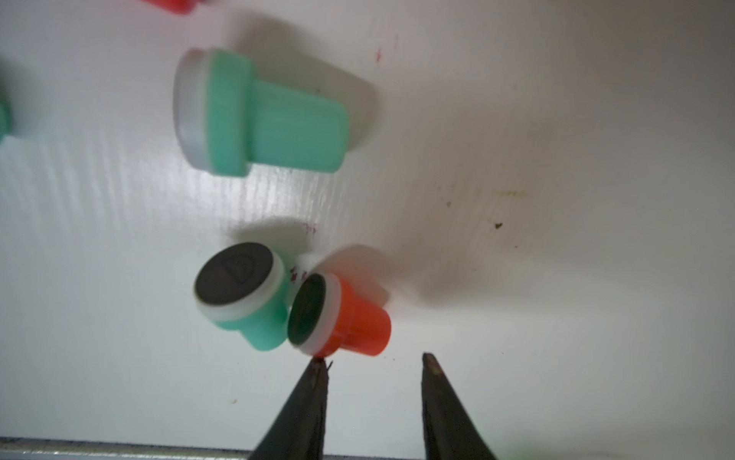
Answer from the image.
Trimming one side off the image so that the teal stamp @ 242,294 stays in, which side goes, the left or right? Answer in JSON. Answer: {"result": "right"}
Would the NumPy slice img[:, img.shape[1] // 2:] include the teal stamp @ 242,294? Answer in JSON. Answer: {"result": "no"}
